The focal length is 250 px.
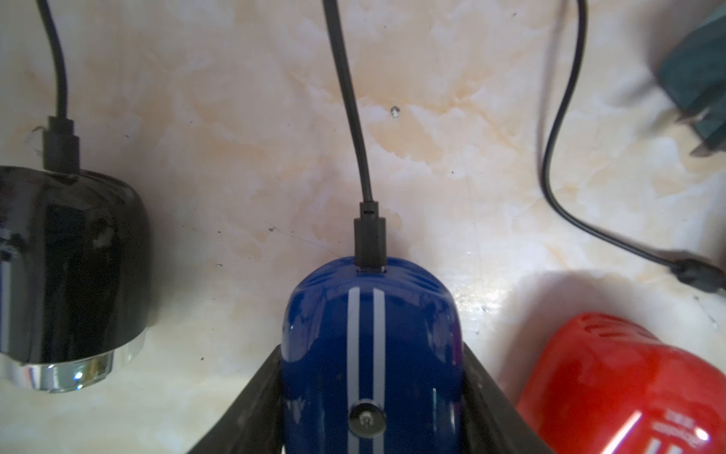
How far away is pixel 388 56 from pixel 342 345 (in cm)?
9.3

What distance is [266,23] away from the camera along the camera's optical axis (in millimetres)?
94

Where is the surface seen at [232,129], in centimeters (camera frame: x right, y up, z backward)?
(-5.2, 3.3, -10.0)

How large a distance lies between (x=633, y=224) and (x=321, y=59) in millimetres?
135

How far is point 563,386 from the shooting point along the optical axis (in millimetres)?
88

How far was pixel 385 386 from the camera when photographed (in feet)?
0.199

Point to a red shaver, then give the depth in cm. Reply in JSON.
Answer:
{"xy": [612, 386], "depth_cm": 7.9}

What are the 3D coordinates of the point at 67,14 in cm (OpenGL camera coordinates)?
(-11.4, 7.3, -9.6)

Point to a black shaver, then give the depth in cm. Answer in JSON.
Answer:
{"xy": [71, 255], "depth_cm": 8.1}

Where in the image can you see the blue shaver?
(412, 313)

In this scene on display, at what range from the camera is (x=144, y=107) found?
100 millimetres

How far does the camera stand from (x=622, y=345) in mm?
83

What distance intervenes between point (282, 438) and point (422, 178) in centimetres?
9.1

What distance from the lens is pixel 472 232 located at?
0.102 m

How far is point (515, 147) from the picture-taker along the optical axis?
9.7 centimetres

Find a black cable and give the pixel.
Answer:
[352,117]

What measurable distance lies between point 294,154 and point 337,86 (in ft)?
0.096

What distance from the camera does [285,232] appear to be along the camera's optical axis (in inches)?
4.12
